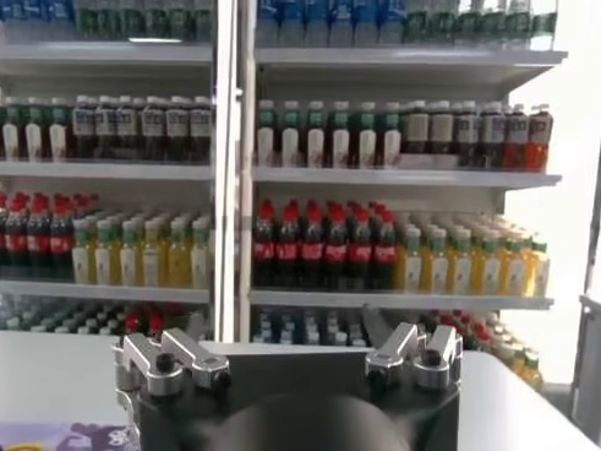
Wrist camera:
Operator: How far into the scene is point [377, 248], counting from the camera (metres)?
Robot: 1.178 metres
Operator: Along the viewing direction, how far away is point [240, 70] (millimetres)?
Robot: 1035 millimetres
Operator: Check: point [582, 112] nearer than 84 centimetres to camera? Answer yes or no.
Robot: no
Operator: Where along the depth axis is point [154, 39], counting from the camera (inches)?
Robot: 46.2 inches
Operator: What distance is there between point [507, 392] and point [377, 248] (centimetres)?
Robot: 65.1 centimetres
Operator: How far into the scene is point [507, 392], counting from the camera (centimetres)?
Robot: 54.8 centimetres
